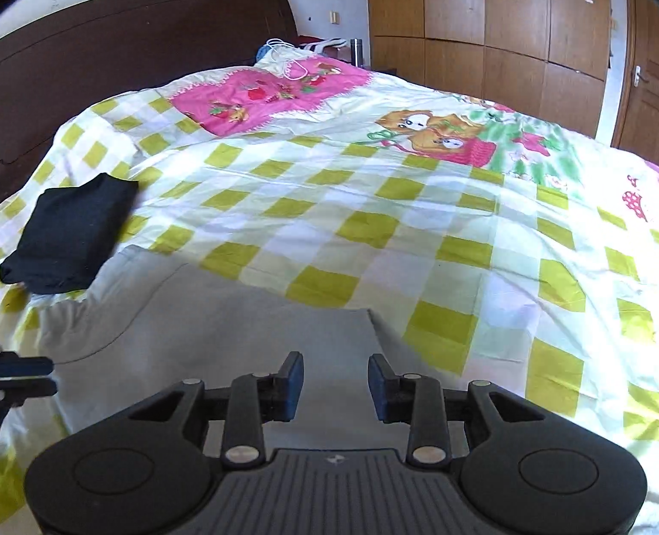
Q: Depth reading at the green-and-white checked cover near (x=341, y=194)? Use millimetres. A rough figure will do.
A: 418 millimeters
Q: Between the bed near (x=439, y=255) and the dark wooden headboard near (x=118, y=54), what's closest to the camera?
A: the bed
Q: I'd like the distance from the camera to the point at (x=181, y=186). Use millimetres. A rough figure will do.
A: 485 millimeters
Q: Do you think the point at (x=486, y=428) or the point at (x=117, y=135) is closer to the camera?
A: the point at (x=486, y=428)
